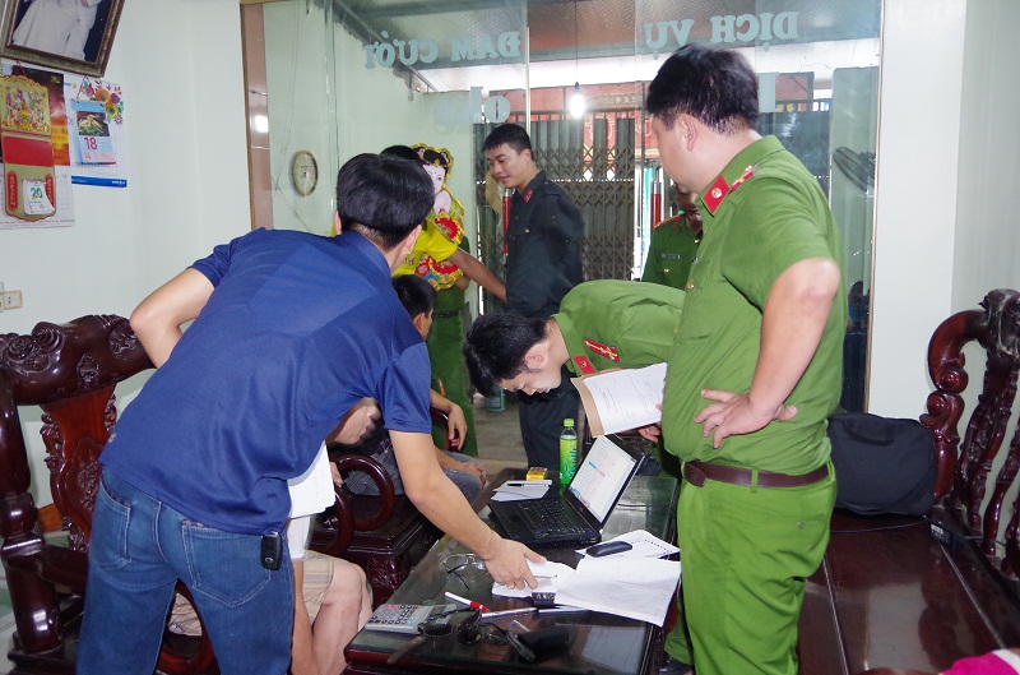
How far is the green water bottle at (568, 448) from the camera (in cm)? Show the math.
Edges: (567, 418), (567, 485)
Actual span ≈ 21.6 cm
Span in pixels = 485 - 418 = 67 px
Focal length ≈ 880 px
Distance = focal length · actual span / span in pixels = 880 · 21.6 / 67 = 283.7 cm
